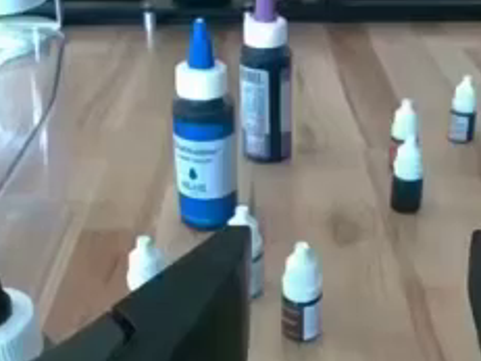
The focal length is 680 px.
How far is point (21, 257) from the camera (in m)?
0.367
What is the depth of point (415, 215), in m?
0.404
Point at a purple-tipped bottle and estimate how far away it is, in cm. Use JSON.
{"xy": [267, 57], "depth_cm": 43.5}
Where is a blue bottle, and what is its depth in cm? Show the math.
Location: (203, 107)
Endpoints: (174, 126), (235, 122)
Span in pixels = sqrt((235 - 174)^2 + (126 - 122)^2) = 61 px
Actual span ≈ 3.3 cm
Distance = focal length * actual span / span in pixels = 680 * 3.3 / 61 = 36.8 cm
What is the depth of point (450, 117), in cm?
52.8
